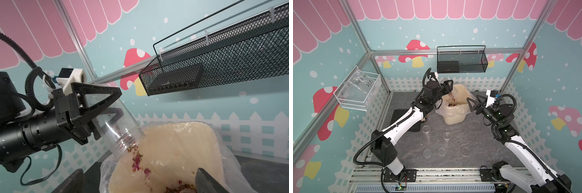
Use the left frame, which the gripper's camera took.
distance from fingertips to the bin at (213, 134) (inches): 8.9
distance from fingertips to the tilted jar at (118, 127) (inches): 4.8
